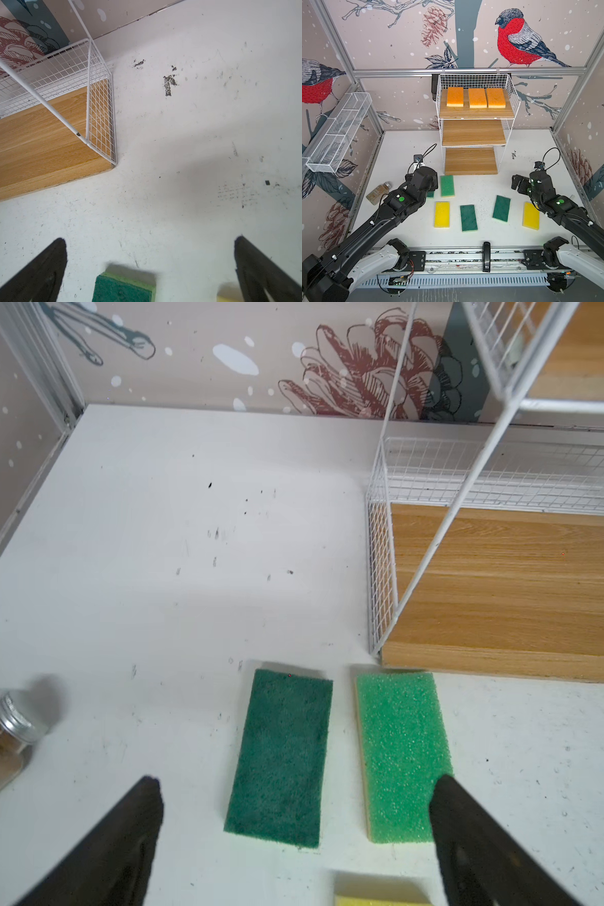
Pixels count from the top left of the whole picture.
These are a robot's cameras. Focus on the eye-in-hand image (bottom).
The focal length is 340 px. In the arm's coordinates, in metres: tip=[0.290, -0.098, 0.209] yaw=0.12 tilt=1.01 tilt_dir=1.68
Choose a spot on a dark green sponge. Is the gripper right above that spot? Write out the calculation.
Dark green sponge: at (283, 756)
Where the gripper would land: (284, 808)
Offset right in the image ≈ -0.001 m
Offset up in the image ≈ 0.032 m
Image right, in the arm's axes = (cos(yaw), sin(yaw)) = (cos(0.12), sin(0.12)) = (0.993, 0.120)
Image up, in the arm's axes = (-sin(yaw), cos(yaw)) = (-0.120, 0.993)
Move = offset right × image right + offset up × image up = -0.001 × (0.993, 0.120) + 0.032 × (-0.120, 0.993) = (-0.005, 0.032) m
Target = tip + move = (0.290, -0.098) + (-0.005, 0.032) = (0.285, -0.066) m
Length of the move = √((-0.005)² + 0.032²) = 0.032 m
Lined up (within 0.02 m)? 0.032 ≥ 0.02, so no
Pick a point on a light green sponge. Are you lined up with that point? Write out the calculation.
Light green sponge: at (401, 751)
Where the gripper would land: (284, 808)
Offset right in the image ≈ 0.092 m
Offset up in the image ≈ 0.035 m
Image right, in the arm's axes = (cos(yaw), sin(yaw)) = (cos(0.12), sin(0.12)) = (0.993, 0.120)
Image up, in the arm's axes = (-sin(yaw), cos(yaw)) = (-0.120, 0.993)
Move = offset right × image right + offset up × image up = 0.092 × (0.993, 0.120) + 0.035 × (-0.120, 0.993) = (0.087, 0.046) m
Target = tip + move = (0.290, -0.098) + (0.087, 0.046) = (0.377, -0.052) m
Length of the move = √(0.087² + 0.046²) = 0.098 m
Lined up (within 0.02 m)? 0.098 ≥ 0.02, so no
